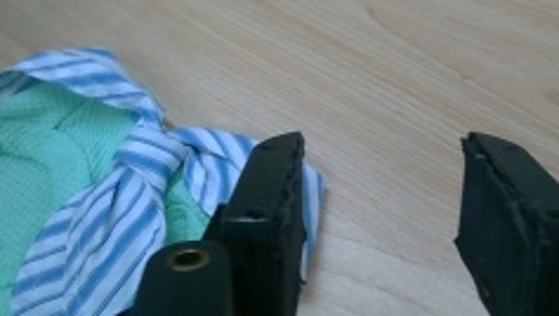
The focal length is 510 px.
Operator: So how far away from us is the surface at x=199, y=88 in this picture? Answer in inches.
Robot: 9 in.
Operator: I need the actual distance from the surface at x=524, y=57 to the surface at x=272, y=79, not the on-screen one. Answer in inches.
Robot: 4 in.
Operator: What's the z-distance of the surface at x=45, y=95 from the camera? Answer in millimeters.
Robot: 229 mm.
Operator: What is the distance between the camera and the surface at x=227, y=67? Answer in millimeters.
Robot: 236 mm.
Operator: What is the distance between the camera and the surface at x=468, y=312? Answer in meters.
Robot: 0.17 m.
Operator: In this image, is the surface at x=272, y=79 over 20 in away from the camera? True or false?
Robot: False.
